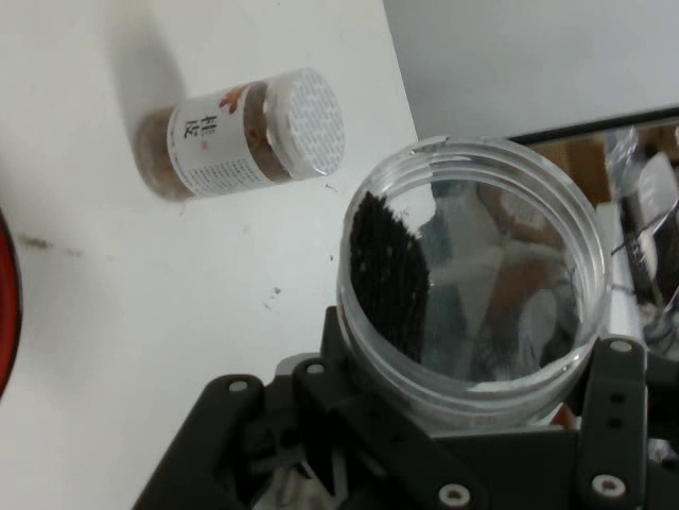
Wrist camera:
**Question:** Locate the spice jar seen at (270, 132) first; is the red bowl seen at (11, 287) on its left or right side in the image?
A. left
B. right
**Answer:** A.

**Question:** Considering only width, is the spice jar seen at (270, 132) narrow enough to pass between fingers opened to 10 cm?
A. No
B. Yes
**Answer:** B.

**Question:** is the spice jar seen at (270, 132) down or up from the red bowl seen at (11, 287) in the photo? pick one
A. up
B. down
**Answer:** A.

